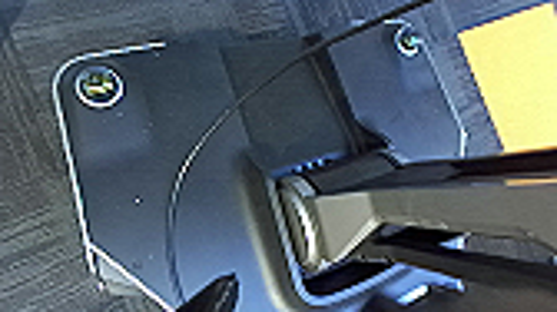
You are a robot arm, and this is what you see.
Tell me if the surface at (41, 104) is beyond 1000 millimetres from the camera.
No
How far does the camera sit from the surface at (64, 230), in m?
About 0.583 metres from the camera.
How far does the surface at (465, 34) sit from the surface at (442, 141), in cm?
Looks like 73.2 centimetres.
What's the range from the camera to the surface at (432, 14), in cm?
Roughly 102.8 centimetres.
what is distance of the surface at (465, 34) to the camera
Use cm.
Around 104.5 centimetres.
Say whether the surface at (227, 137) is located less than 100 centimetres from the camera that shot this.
Yes
